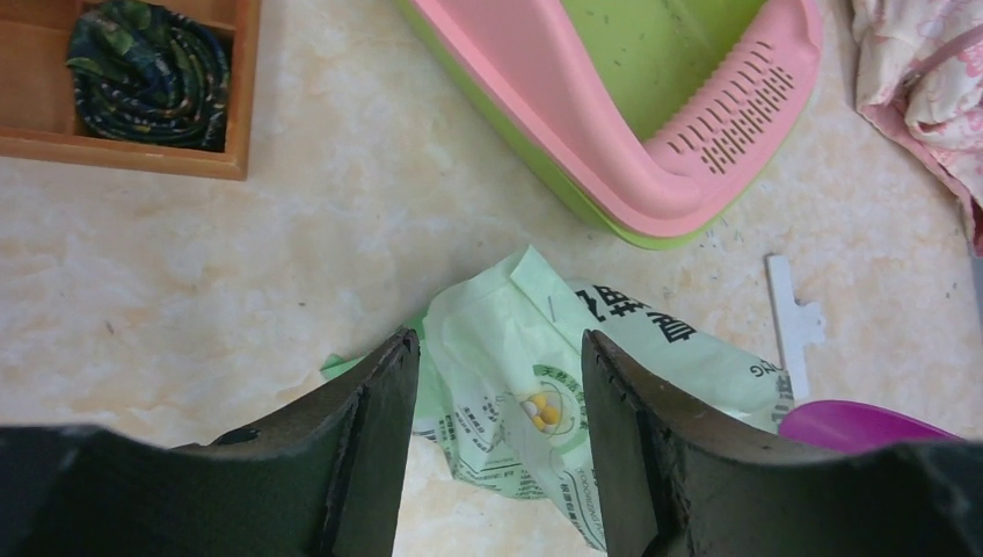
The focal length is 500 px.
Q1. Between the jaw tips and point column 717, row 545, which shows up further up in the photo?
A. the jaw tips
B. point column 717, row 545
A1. A. the jaw tips

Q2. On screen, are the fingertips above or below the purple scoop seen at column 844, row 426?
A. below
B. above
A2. B. above

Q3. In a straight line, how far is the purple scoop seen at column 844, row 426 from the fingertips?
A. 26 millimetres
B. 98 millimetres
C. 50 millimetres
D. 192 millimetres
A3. D. 192 millimetres

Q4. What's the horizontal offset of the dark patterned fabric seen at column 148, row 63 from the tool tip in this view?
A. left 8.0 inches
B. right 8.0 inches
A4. A. left 8.0 inches

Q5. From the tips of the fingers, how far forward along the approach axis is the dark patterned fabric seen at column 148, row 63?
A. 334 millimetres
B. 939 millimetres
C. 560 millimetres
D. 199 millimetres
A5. D. 199 millimetres

